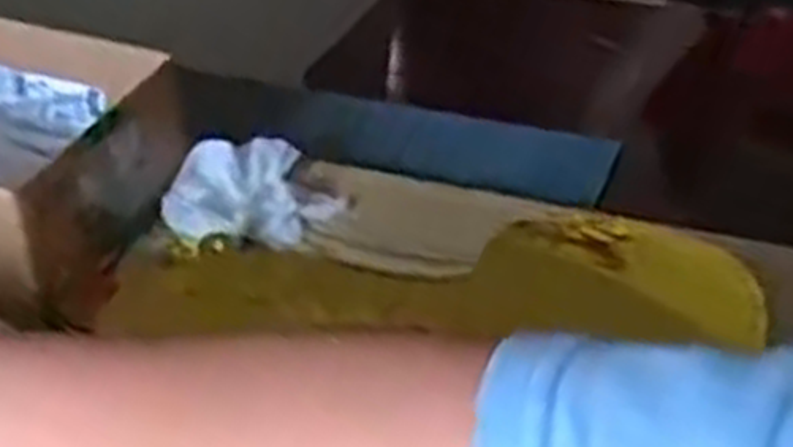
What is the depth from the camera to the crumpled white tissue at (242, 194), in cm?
56.7
